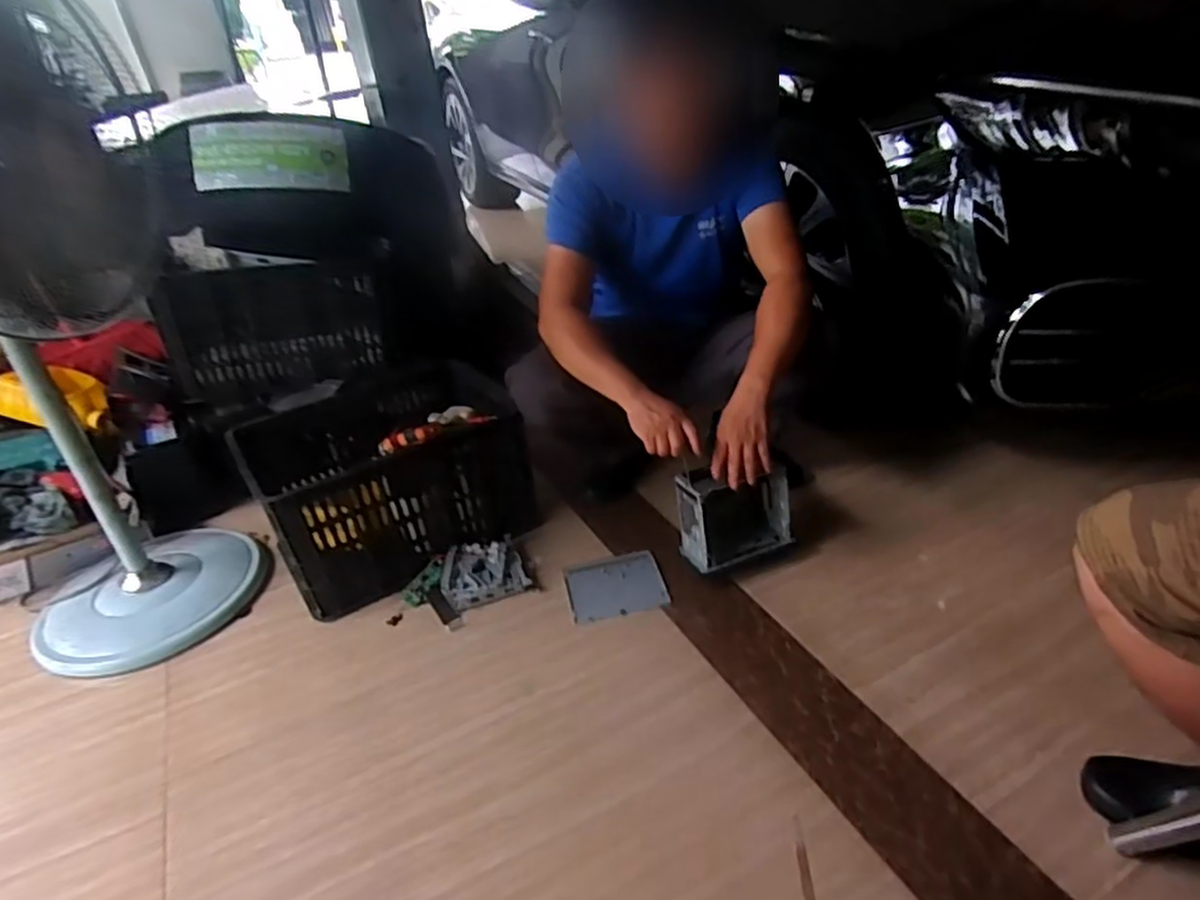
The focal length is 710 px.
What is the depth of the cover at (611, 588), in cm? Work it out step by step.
Opposite edges: (568, 597), (663, 577)
Physical size ≈ 19.3 cm
Size in pixels = √((663 − 568)² + (597 − 577)²) = 97 px
Depth = focal length × physical size / size in pixels = 710 × 19.3 / 97 = 141.3 cm
